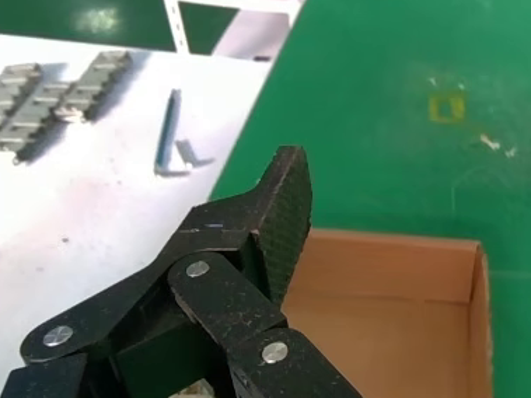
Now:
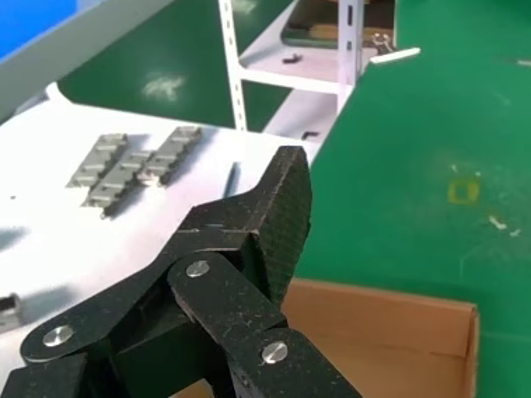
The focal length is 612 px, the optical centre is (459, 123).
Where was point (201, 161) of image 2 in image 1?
[132, 91]
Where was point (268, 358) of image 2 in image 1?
on the gripper
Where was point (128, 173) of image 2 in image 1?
[43, 108]
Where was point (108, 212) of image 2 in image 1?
[22, 156]
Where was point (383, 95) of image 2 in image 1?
[343, 3]
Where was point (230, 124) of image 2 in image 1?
[167, 48]
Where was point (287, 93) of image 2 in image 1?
[233, 14]
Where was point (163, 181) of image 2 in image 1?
[88, 116]
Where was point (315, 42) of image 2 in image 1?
out of view
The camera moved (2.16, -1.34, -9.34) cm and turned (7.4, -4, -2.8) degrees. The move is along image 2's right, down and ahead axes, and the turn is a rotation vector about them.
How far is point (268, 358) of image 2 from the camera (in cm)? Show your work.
In image 1: it moves with the camera, so can't triangulate
Depth ≈ 8.6 cm
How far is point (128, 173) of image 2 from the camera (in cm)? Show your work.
In image 1: (43, 108)
Lens distortion: too large to triangulate
Depth ≈ 75.8 cm
